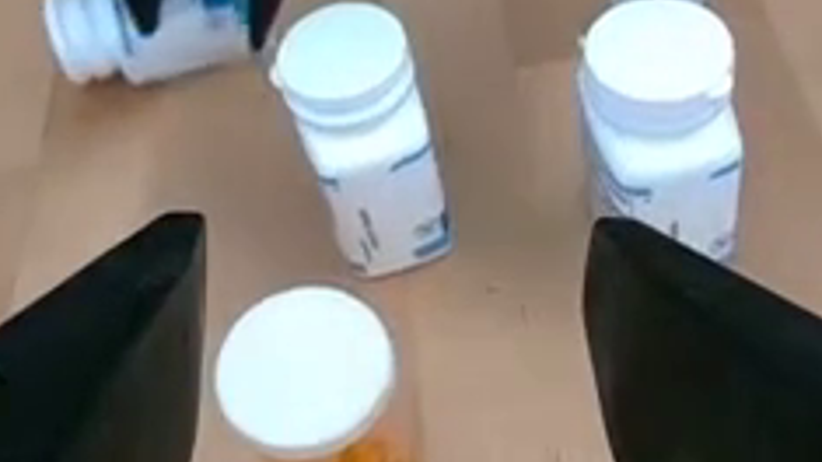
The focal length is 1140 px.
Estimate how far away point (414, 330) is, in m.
0.362
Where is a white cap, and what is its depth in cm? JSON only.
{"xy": [302, 369], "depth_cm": 28.6}
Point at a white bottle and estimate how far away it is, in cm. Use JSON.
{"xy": [341, 71], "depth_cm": 32.8}
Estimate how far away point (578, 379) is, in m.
0.338
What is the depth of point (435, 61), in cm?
44.2
